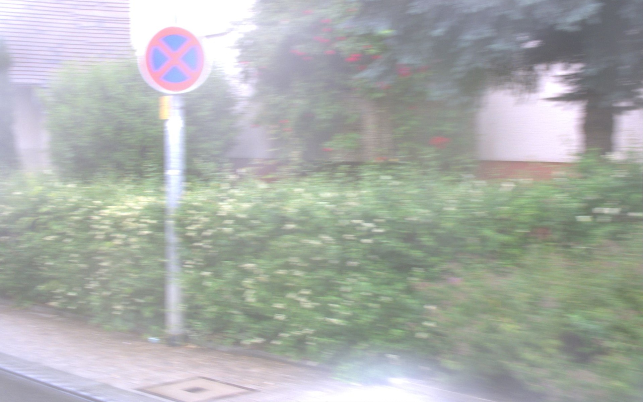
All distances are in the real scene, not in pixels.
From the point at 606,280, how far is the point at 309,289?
8.58 ft

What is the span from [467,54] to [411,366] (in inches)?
153

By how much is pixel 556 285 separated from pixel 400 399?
152 cm

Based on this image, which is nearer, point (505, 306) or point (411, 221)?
point (505, 306)

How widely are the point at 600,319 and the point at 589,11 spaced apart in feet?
8.91

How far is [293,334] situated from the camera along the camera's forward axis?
29.3ft

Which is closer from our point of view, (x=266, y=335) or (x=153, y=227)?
(x=266, y=335)

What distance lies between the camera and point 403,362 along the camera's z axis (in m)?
7.93

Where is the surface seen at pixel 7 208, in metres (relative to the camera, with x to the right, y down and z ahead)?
(-3.64, 0.13, 13.39)

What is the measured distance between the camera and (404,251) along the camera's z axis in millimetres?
7640

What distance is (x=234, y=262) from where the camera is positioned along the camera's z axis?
9696 mm

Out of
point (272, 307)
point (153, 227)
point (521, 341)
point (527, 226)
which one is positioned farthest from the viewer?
point (153, 227)

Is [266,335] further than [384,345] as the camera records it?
Yes

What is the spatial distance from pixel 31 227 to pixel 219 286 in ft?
13.4

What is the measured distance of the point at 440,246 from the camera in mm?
7564

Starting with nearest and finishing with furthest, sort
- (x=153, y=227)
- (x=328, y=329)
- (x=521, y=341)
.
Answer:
(x=521, y=341) → (x=328, y=329) → (x=153, y=227)

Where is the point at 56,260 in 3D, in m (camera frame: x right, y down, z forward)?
(-2.84, 0.69, 12.40)

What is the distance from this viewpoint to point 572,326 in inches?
261

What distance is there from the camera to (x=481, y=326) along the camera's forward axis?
7079 mm

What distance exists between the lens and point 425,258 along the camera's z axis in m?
7.57

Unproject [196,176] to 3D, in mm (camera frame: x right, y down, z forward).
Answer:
(-2033, -342, 18957)

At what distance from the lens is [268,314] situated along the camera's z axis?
9181mm

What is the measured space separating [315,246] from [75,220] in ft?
13.8
